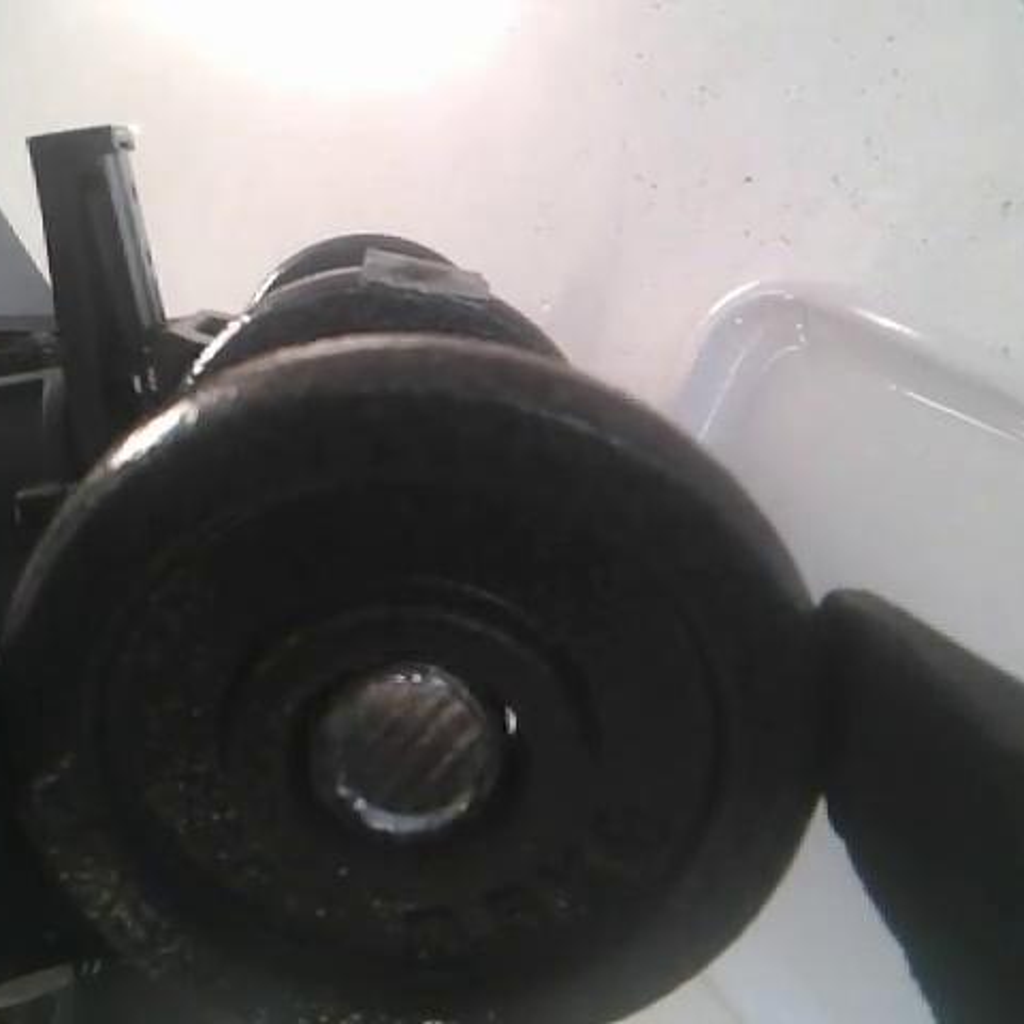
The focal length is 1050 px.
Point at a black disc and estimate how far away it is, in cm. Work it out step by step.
Location: (372, 538)
Edge pixels: (13, 679), (811, 679)
Size in the image = 811 - 13 = 798 px
Real size ~ 7.5 cm
Depth = focal length * real size / size in the image = 1050 * 7.5 / 798 = 9.9 cm
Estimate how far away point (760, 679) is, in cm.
9.9
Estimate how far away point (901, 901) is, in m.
0.094
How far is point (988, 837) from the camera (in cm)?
8.1
